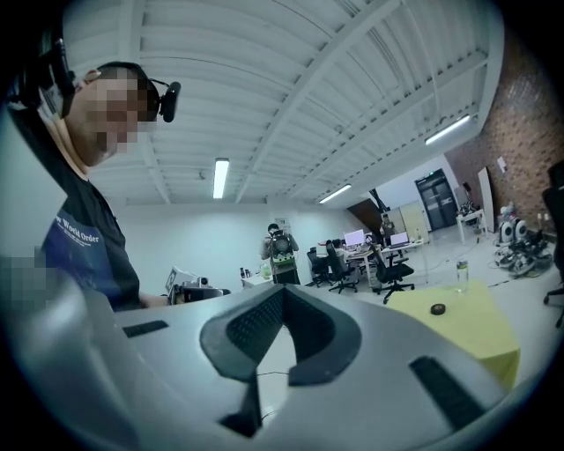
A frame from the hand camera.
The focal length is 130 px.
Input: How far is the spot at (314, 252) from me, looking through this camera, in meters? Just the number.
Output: 3.831
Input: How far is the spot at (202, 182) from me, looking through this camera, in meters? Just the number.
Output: 2.551
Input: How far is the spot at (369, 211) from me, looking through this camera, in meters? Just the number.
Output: 5.370
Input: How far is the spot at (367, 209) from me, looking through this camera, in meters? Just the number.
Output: 5.377
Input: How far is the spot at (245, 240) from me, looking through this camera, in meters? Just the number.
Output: 3.310
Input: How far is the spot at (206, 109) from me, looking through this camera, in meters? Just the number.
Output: 1.162
